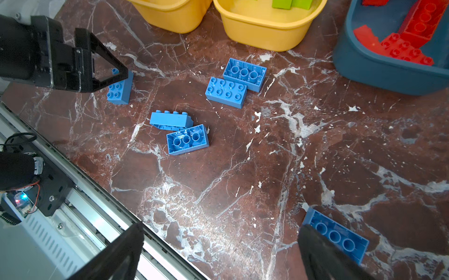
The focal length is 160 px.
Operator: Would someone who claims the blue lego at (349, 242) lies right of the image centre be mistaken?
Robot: No.
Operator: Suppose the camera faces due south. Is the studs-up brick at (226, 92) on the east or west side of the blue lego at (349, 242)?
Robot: East.
